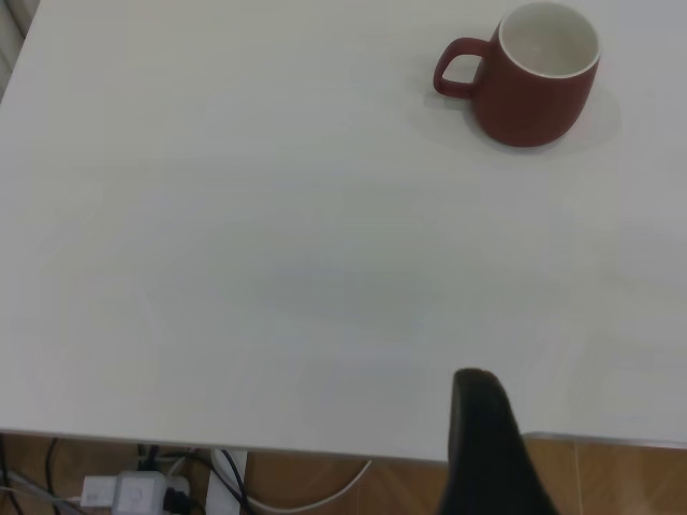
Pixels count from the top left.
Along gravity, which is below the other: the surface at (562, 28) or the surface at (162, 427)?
the surface at (162, 427)

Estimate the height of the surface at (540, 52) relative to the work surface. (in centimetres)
about 5.3 cm

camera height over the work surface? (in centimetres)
about 46.5 cm

